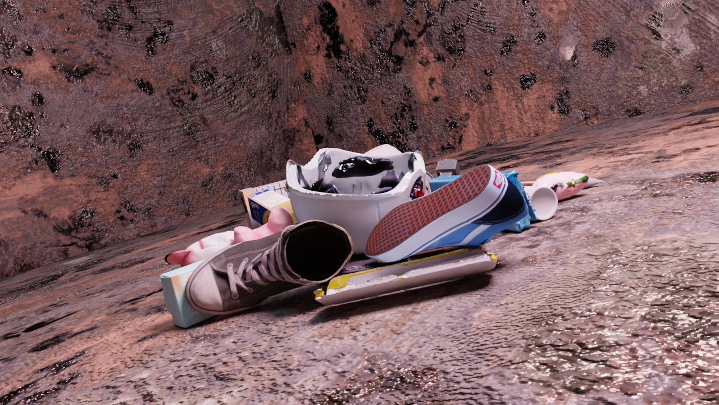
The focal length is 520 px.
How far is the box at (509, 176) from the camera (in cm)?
86.1
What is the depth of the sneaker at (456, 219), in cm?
66.9
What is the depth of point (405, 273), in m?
0.600
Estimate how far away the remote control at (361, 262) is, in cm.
77.0
